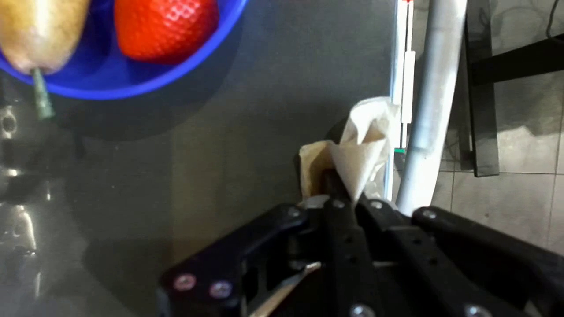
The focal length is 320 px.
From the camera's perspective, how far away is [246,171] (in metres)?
0.177

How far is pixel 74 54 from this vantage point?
0.155m

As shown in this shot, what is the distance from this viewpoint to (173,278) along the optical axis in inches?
3.38

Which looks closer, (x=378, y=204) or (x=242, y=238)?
(x=242, y=238)

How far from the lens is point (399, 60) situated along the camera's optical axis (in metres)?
0.167

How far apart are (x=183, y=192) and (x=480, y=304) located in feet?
0.486

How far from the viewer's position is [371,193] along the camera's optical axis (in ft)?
0.473

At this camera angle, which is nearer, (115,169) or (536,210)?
(115,169)

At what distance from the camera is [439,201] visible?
105.1 cm

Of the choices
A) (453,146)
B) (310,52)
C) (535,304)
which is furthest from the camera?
(453,146)

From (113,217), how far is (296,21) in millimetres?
149

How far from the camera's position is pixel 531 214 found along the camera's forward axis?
3.405 feet

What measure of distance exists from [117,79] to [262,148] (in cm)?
7.7

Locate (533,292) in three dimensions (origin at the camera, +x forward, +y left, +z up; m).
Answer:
(0.092, -0.071, -0.038)

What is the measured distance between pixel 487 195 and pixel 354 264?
115.1cm

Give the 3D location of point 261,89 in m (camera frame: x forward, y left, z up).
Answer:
(0.171, 0.011, 0.037)

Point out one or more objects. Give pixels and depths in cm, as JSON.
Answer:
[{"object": "table", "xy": [247, 101], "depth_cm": 17.2}, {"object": "mottled tan pear", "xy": [42, 32], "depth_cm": 12.0}, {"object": "dimpled red strawberry", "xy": [165, 28], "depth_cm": 12.8}, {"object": "napkin", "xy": [359, 160], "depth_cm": 13.7}]

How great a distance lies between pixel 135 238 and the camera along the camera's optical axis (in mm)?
186
